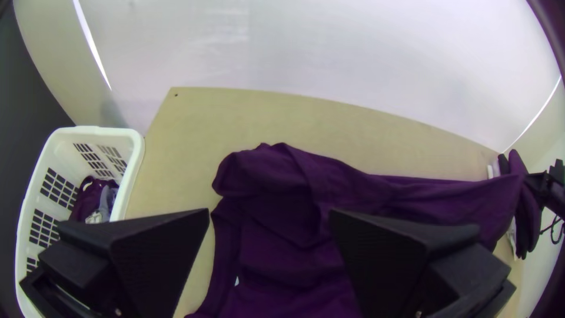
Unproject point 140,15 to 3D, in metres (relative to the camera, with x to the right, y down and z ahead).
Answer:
(-0.315, -0.363, 0.325)

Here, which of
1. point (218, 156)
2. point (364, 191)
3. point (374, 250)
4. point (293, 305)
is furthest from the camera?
point (218, 156)

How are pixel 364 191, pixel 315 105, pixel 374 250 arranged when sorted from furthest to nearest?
pixel 315 105 > pixel 364 191 > pixel 374 250

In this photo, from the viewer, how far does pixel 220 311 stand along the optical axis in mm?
193

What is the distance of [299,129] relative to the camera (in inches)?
13.40

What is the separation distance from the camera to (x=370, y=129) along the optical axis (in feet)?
1.166

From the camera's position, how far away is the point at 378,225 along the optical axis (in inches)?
2.54

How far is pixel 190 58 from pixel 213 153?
0.315 meters

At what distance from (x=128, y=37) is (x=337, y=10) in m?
0.527

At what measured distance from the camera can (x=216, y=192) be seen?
25.7 cm

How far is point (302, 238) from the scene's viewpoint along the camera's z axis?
23.7 centimetres

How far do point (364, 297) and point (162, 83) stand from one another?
65.5 cm

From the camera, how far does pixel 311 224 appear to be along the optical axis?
0.246 metres

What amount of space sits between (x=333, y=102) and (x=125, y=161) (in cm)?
46.1

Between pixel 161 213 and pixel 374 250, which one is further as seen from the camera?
pixel 161 213

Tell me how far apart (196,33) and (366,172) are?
0.469 m

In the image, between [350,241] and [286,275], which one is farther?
[286,275]

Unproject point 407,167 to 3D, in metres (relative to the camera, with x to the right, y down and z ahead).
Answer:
(0.262, 0.009, 0.318)

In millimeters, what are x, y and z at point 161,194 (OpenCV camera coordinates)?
(-158, 46, 269)

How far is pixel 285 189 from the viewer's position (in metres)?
0.242

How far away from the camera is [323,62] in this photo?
435 millimetres

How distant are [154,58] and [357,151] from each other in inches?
21.84
